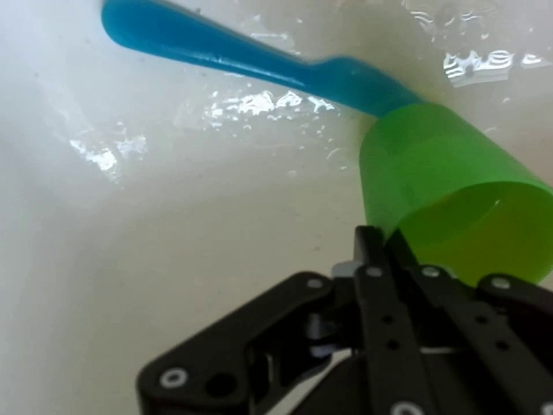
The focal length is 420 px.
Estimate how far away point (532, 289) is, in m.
0.117
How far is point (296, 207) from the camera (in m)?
0.263
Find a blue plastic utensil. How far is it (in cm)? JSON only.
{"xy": [150, 26], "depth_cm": 17.9}
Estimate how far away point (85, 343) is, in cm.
23.6
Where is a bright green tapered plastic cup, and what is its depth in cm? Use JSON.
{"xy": [481, 218], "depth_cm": 20.0}
